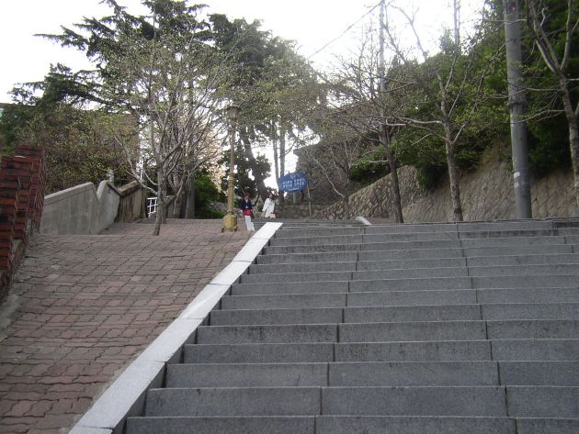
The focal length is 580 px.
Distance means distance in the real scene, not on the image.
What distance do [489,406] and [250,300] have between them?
3196mm

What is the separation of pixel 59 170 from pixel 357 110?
11.4 m

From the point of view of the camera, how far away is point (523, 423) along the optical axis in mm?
3811

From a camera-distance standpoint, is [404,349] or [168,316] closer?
[404,349]

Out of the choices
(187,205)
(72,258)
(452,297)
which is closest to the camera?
(452,297)

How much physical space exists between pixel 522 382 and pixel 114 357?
3603 millimetres

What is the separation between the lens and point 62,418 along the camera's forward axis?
4.39 m

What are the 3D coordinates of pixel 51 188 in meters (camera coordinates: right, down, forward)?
(-8.69, -1.04, 21.14)

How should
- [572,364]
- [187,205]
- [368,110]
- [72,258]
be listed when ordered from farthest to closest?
[187,205] > [368,110] > [72,258] > [572,364]

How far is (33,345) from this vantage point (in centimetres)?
581

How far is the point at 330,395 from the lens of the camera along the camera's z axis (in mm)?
4422

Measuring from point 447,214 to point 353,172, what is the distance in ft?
30.8

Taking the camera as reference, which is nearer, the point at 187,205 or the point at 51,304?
the point at 51,304

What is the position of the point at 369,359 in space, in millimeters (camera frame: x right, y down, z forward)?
(706, 1251, 5094)

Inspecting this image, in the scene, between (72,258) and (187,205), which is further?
(187,205)

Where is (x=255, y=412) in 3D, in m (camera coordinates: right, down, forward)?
(-0.26, 1.49, 4.43)

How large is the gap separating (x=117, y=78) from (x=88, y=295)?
1410 centimetres

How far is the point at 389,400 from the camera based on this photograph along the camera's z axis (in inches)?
170

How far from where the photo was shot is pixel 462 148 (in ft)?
59.8

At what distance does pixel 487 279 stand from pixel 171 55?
13649 mm

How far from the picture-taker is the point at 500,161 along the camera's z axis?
17344 millimetres

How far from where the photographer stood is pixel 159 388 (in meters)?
4.77

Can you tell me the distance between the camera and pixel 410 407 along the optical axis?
425 centimetres
